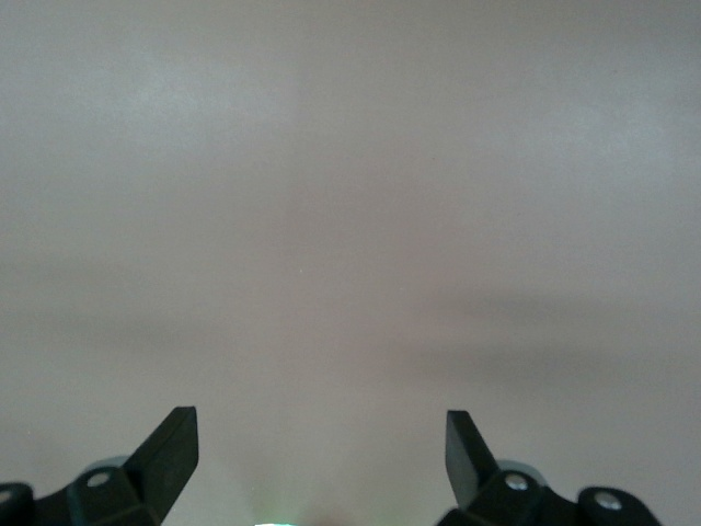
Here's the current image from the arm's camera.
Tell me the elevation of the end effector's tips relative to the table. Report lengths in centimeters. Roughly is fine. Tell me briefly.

The tool tip's height over the table is 39 cm.

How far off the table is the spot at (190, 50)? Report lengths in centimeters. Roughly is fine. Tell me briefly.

Relative to the table, the height of the spot at (190, 50) is 0 cm.

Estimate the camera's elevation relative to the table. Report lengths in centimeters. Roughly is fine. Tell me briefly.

The camera is 54 cm above the table.

